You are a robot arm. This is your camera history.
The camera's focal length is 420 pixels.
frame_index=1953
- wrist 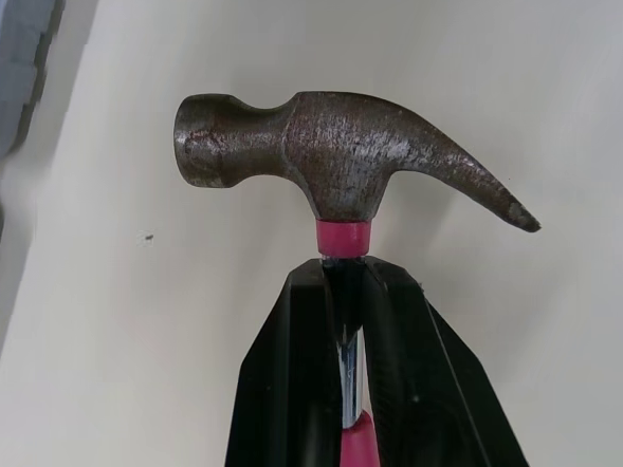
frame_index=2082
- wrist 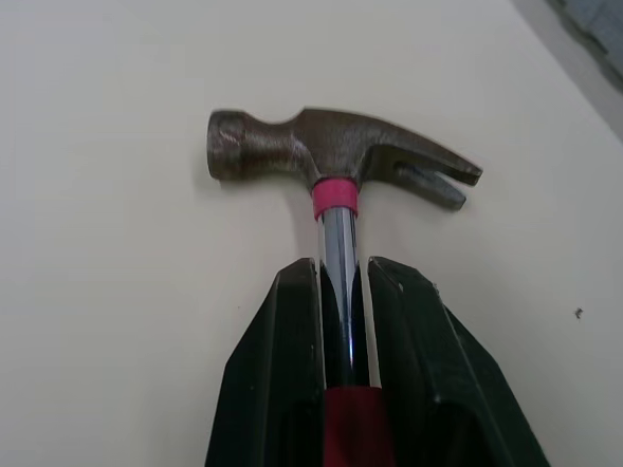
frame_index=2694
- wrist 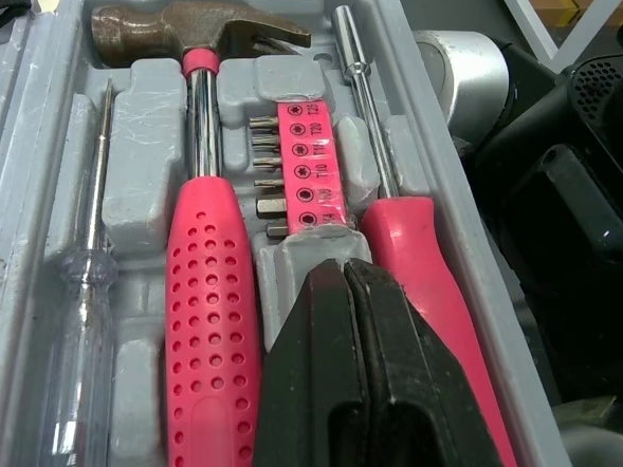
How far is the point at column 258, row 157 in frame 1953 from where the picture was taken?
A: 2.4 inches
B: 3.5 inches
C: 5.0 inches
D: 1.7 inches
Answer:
B
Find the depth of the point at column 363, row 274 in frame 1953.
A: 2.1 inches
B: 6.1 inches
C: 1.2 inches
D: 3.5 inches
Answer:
D
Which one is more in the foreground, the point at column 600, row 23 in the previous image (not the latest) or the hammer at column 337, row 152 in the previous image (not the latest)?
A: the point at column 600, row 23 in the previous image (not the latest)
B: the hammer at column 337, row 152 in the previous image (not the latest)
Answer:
B
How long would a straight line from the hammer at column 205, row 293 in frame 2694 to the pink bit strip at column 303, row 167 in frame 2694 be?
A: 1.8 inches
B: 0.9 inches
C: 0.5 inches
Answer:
A
